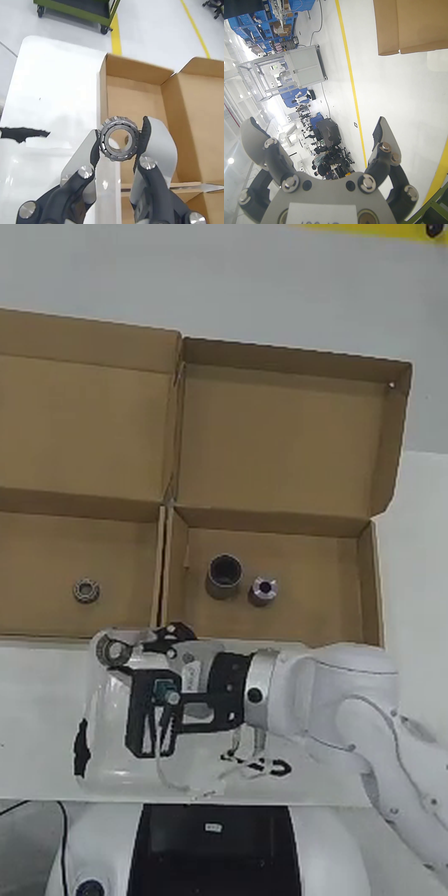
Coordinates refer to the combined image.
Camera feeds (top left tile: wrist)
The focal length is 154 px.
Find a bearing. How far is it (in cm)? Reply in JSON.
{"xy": [119, 156], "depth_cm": 12.8}
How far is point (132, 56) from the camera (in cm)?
143.3
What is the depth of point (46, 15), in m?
1.243
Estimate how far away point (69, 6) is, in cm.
116.7
